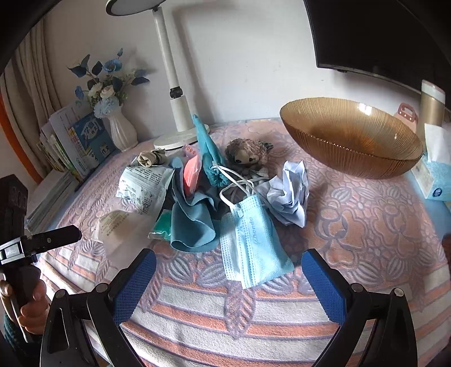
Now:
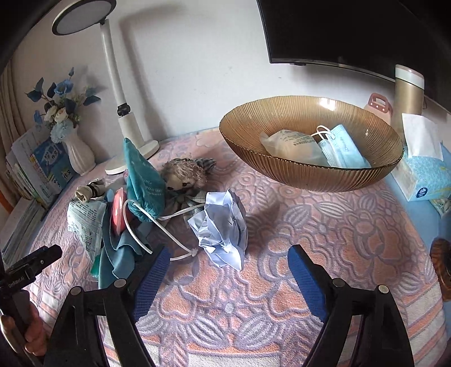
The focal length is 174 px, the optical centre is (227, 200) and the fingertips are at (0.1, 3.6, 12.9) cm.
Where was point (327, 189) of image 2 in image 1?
[365, 174]
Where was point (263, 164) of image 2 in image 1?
[318, 147]
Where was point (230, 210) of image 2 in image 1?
[300, 178]
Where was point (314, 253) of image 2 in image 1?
[355, 222]
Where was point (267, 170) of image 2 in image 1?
[321, 152]
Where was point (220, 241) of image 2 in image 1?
[289, 201]
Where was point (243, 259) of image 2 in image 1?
[305, 219]
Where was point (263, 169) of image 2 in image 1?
[318, 152]
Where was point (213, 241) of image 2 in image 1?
[284, 201]
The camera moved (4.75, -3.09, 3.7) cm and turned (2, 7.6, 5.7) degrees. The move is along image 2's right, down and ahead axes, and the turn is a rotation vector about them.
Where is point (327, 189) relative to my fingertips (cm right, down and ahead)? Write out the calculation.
Match in image 1: (365, 174)
Lens distortion: too large to triangulate
Estimated depth ≈ 14.4 cm
Right of the camera ≈ 9.4 cm
Down from the camera ≈ -1.0 cm
From the fingertips = (right, down, depth) - fingertips = (9.4, -1.0, 14.4) - (0.1, 3.6, 12.9) = (9.3, -4.6, 1.5) cm
Between the fingers? no
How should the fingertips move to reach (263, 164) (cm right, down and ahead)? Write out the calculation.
Match in image 1: (318, 147)
Lens distortion: too large to triangulate
Estimated depth ≈ 15.5 cm
Right of the camera = (x - centre x) · depth / focal length = (263 - 227) · 15.5 / 174 = 3.2 cm
Down from the camera = (y - centre y) · depth / focal length = (164 - 200) · 15.5 / 174 = -3.2 cm
From the fingertips = (right, down, depth) - fingertips = (3.2, -3.2, 15.5) - (0.1, 3.6, 12.9) = (3.1, -6.8, 2.6) cm
Between the fingers? no
